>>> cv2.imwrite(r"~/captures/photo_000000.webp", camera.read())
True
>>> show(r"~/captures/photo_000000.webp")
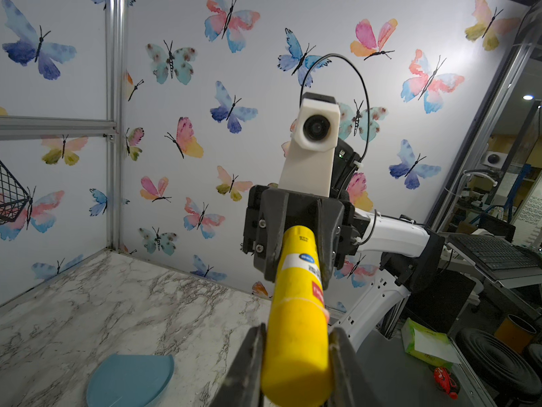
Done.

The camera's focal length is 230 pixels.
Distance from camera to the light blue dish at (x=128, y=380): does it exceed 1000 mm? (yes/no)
no
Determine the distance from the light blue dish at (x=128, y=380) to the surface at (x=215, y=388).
178 mm
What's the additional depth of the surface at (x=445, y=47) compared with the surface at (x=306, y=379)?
473 mm
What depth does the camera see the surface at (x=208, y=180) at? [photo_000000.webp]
754 mm
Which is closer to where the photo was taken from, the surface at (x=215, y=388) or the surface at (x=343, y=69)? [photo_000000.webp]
the surface at (x=215, y=388)
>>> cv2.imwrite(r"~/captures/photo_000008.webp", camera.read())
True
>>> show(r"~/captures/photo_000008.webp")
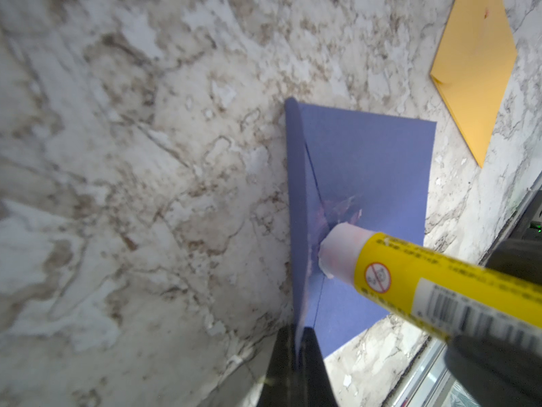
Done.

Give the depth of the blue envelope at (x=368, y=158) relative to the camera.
103 mm
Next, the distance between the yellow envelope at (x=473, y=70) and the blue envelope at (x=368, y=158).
127 mm
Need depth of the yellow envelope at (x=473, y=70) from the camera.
149 mm
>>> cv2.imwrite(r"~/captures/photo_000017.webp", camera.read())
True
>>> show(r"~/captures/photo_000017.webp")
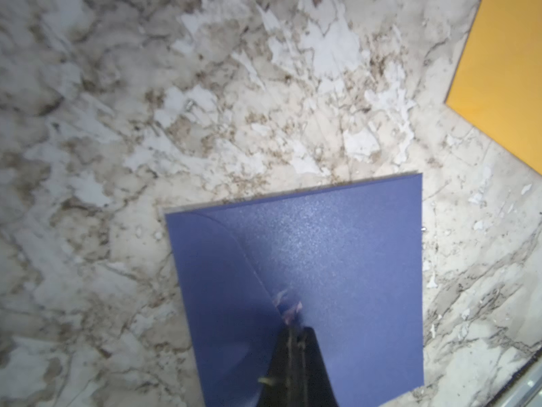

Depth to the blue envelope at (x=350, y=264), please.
94 mm
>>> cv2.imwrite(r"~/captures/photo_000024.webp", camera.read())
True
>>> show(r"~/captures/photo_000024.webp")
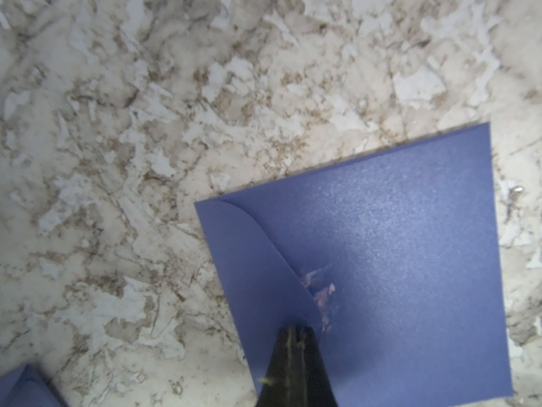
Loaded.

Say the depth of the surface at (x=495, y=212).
72 mm
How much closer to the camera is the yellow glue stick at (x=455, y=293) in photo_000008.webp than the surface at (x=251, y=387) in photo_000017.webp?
38 mm
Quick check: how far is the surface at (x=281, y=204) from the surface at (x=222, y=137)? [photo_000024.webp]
30 mm
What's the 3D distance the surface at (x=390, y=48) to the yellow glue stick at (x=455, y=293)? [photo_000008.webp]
107 mm
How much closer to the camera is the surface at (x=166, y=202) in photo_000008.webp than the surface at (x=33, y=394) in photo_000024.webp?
40 mm
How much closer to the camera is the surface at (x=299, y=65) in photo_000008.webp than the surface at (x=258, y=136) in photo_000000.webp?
601 mm
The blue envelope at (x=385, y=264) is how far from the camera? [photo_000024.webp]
79 mm
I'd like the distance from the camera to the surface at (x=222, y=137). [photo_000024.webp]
82 mm
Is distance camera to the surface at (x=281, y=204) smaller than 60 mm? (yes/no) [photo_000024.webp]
no
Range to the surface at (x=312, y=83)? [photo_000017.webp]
86 mm
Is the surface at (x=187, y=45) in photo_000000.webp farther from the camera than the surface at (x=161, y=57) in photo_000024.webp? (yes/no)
yes
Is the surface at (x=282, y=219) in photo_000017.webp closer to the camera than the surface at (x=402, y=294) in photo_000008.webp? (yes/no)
no
